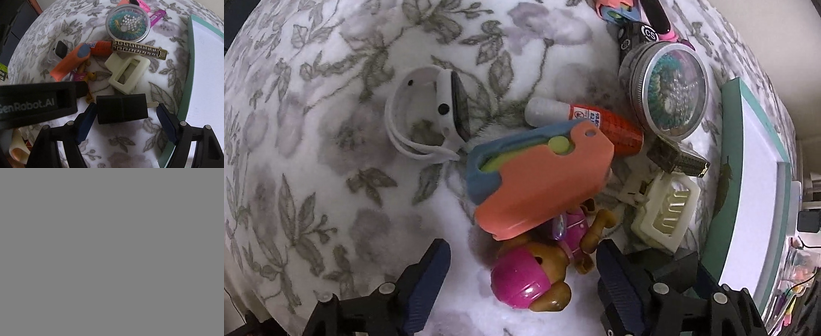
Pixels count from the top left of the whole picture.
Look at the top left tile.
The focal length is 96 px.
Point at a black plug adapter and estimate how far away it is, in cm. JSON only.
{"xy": [123, 110], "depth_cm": 8.8}
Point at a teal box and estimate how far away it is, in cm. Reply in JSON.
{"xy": [190, 45], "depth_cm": 13.3}
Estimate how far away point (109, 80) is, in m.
0.120
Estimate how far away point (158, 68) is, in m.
0.141
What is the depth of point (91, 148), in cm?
10.8
